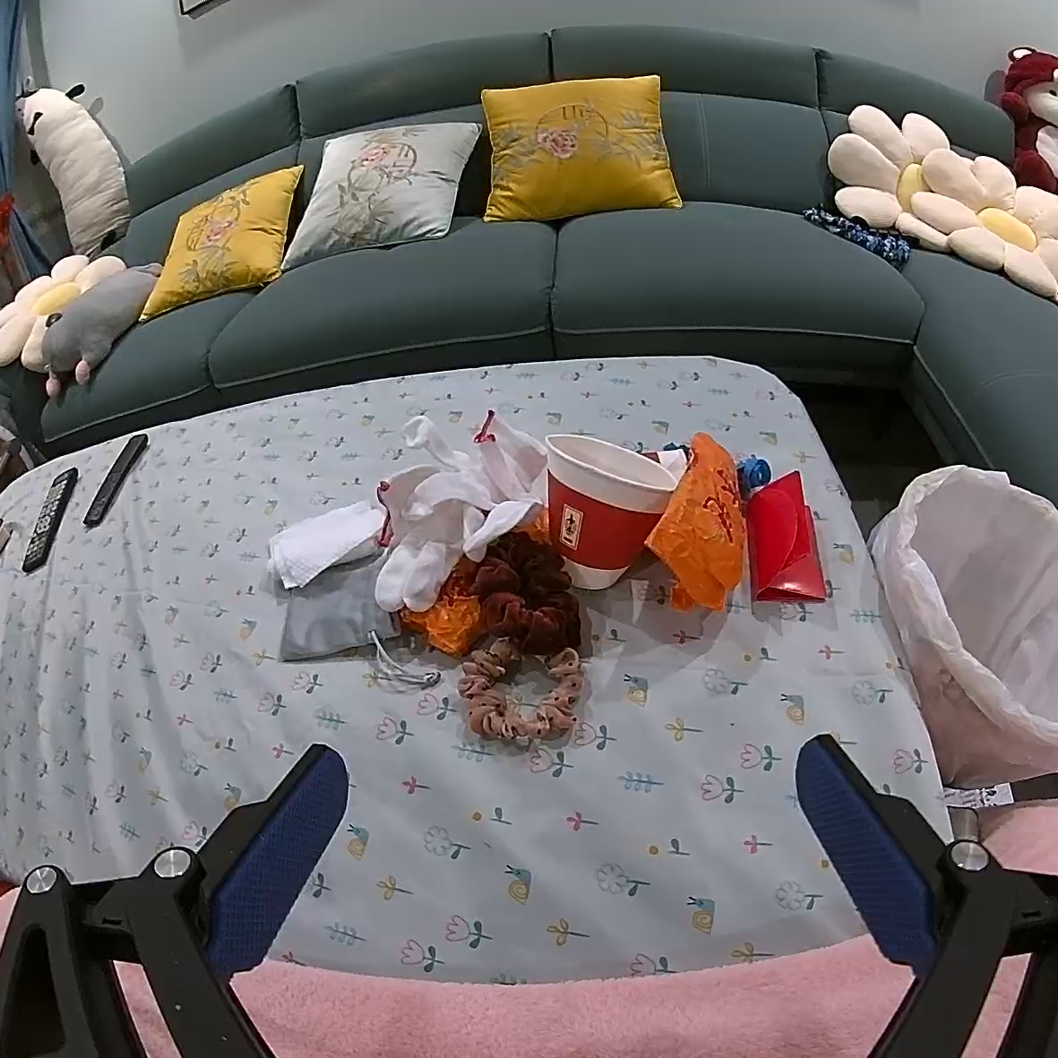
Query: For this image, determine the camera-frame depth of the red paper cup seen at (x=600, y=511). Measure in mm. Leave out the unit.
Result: 327
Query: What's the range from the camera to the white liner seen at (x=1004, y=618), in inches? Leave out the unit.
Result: 16.9
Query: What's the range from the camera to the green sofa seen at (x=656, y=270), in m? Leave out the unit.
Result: 0.828
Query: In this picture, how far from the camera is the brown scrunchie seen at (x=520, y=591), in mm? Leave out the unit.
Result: 344
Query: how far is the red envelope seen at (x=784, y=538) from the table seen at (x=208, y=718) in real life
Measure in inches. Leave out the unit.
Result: 16.7
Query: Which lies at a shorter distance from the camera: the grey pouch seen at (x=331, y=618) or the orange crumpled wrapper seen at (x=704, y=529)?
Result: orange crumpled wrapper
